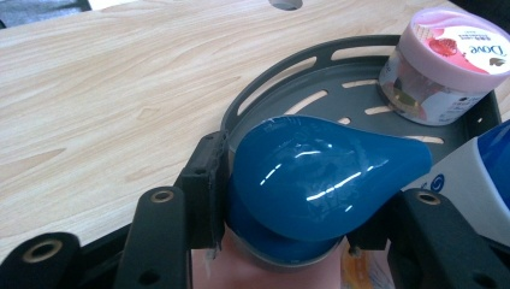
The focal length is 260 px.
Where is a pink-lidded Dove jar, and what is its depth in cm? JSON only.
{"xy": [449, 66], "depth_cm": 20.9}
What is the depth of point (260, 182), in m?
0.072
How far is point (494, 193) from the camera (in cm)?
7.5
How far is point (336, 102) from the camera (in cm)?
27.1
